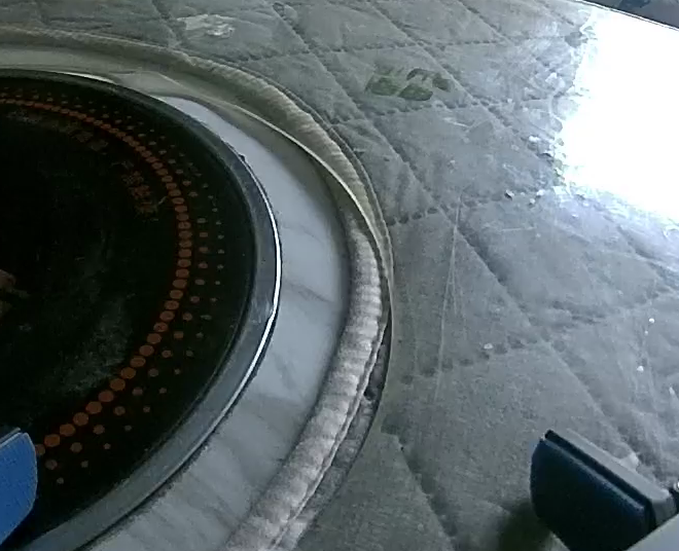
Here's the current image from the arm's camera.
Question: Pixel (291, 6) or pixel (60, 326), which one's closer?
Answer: Pixel (60, 326) is in front.

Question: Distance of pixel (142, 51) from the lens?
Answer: Pixel (142, 51) sits about 29.6 cm away.

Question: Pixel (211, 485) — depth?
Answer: It's roughly 15.2 cm from the lens.

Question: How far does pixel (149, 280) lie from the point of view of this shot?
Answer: Roughly 19.9 cm.

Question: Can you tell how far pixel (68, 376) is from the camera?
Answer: 17.0 cm, roughly.

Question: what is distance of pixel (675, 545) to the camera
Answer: Somewhere near 7.8 cm.

